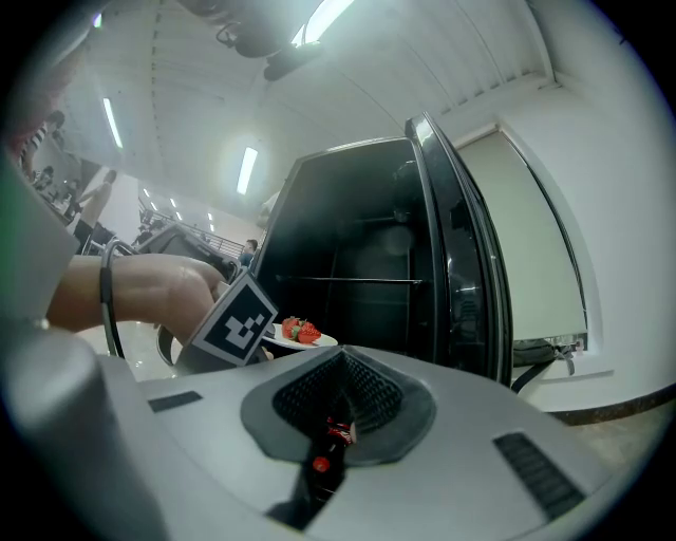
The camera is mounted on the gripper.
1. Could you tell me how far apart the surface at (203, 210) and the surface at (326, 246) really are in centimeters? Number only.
439.6
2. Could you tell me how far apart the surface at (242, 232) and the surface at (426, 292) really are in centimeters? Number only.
446.4
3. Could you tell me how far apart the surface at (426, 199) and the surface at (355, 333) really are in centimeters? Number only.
42.1
